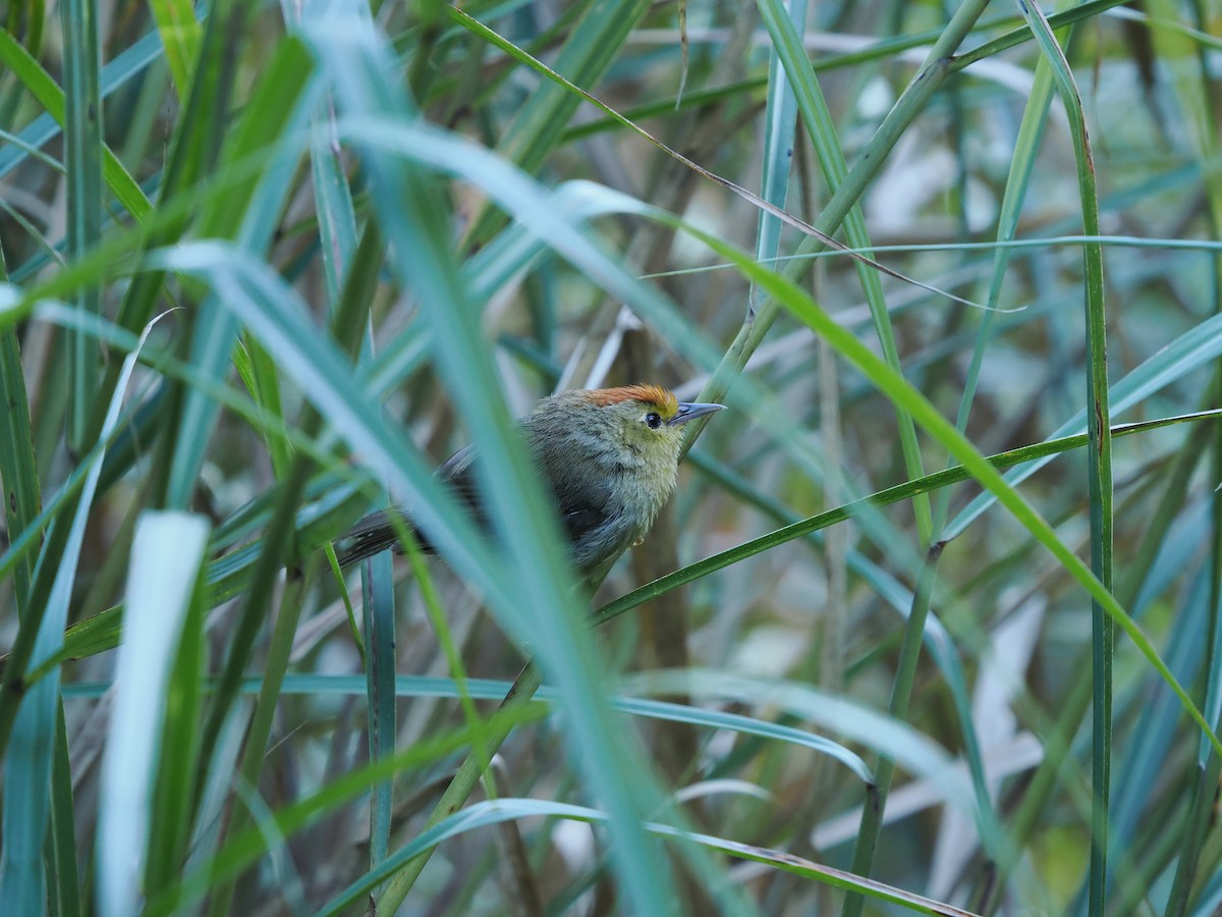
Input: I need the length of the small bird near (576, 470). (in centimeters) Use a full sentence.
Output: The true length of the small bird near (576, 470), not its pixel size, is 10.8 cm.
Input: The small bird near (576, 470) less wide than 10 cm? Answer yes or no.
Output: Yes.
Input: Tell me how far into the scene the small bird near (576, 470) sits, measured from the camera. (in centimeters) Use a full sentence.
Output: The image puts the small bird near (576, 470) at a depth of 41.4 cm.
